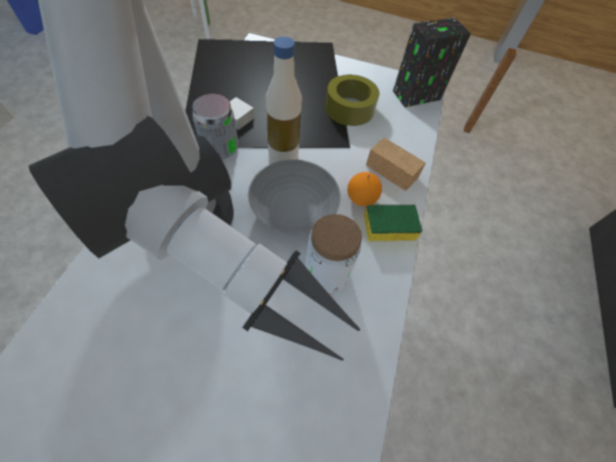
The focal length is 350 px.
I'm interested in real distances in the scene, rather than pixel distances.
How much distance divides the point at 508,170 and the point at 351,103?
1680mm

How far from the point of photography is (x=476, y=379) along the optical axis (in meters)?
1.40

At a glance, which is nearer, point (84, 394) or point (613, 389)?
point (84, 394)

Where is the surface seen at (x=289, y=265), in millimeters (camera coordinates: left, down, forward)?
(18, 34, 341)

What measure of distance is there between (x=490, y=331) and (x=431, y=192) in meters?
0.76

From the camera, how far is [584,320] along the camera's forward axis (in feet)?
5.11

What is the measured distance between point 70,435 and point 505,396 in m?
1.48

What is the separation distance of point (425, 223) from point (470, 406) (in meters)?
0.84

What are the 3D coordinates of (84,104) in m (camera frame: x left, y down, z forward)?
(0.187, -0.106, 0.290)

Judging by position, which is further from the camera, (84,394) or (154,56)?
(84,394)

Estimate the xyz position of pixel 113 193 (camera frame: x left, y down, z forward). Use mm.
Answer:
(161, -31, 287)

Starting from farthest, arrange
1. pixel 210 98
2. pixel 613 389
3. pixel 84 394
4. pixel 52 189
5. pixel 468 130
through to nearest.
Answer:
pixel 468 130
pixel 613 389
pixel 210 98
pixel 84 394
pixel 52 189

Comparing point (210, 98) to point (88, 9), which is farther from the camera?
point (210, 98)

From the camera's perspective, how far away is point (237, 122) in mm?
711

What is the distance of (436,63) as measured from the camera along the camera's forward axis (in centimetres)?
72.2

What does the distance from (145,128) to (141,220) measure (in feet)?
0.27

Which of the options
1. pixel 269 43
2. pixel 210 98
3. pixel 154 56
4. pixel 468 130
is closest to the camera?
pixel 154 56

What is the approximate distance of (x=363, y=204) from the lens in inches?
24.37

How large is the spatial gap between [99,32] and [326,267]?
345mm

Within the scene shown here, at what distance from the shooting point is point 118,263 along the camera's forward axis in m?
0.56

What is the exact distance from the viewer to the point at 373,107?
0.74 metres

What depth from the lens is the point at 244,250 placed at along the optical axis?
1.045 ft

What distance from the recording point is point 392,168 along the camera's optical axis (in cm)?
65.7
